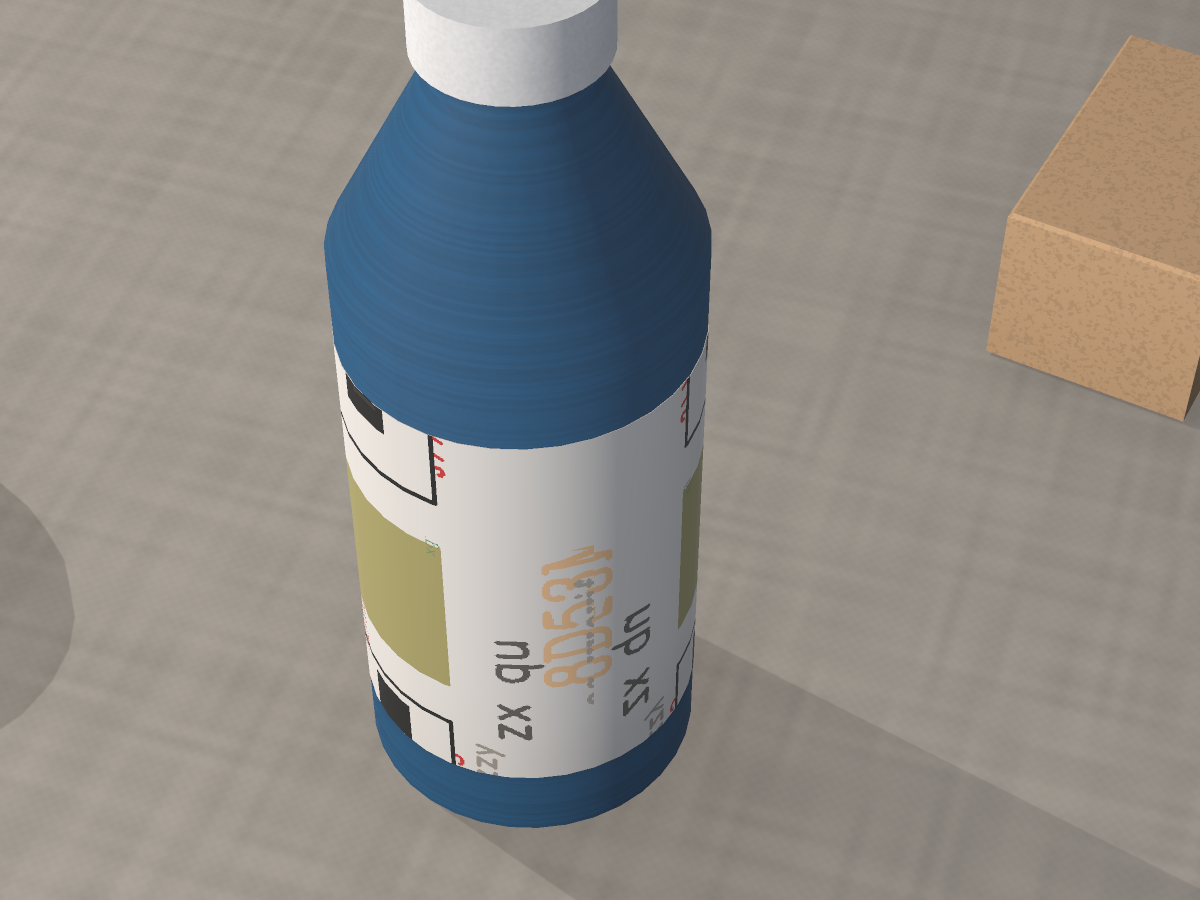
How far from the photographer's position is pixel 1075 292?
0.485 m

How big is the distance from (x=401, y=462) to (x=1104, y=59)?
0.285 meters

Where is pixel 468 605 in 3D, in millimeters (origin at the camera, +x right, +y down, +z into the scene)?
(-21, 25, 380)

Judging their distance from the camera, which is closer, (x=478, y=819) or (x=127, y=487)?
(x=478, y=819)

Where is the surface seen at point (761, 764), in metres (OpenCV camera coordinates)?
(0.030, 0.057, 0.432)

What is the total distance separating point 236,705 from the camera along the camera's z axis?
0.441 metres

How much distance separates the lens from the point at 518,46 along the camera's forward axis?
318mm

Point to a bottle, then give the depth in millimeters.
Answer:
(523, 415), 348 millimeters

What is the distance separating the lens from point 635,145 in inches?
13.50

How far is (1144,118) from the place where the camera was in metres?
0.502

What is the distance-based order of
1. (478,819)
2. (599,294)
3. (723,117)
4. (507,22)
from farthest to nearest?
(723,117) > (478,819) > (599,294) > (507,22)

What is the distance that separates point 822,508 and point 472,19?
0.184 metres

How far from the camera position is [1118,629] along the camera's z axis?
1.491 feet

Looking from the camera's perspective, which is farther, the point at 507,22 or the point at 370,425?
the point at 370,425

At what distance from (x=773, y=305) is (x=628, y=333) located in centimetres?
17.8

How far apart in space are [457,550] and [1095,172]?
187 mm

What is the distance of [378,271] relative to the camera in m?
0.345

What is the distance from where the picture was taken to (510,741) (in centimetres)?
40.4
